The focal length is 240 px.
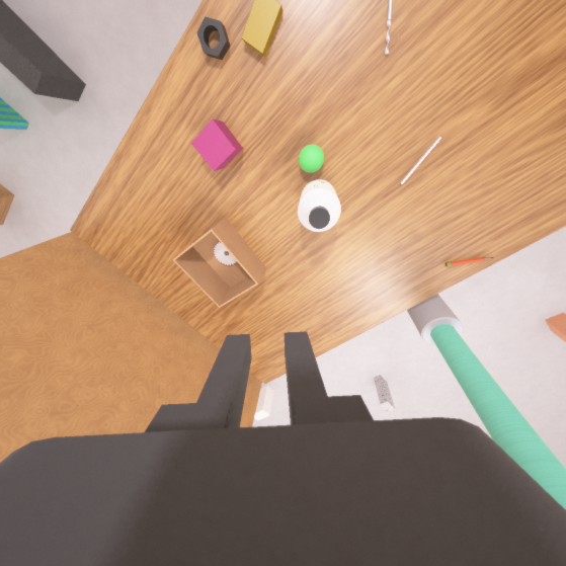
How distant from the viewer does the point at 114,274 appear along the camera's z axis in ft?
2.051

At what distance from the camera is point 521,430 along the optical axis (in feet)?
1.075

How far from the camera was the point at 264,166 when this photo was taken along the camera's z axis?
0.450m

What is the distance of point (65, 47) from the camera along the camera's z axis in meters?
1.100

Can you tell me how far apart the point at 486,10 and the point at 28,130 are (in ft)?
6.408

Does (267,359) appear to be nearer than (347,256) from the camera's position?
No

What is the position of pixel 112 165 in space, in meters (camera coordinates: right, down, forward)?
(-0.337, -0.233, 0.479)

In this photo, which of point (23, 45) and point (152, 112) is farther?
point (23, 45)

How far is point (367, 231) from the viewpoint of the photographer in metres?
0.488

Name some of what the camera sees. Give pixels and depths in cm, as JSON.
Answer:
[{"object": "ball", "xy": [311, 158], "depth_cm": 39.6}, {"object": "cube", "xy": [217, 145], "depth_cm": 39.3}, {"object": "bin", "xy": [219, 273], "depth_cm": 57.4}, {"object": "gear", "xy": [223, 255], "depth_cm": 54.1}, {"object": "nut", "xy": [205, 34], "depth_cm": 35.7}, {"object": "block", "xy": [262, 24], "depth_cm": 34.1}]

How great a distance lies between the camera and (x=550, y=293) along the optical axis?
1.423m

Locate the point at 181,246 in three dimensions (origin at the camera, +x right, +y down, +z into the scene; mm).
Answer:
(-232, -83, 553)

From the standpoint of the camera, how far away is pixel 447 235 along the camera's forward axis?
0.475m

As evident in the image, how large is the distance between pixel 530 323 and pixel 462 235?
1653 mm

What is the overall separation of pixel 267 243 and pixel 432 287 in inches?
14.72

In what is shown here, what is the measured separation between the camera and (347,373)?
194.6 cm

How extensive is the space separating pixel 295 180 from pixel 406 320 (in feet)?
4.898
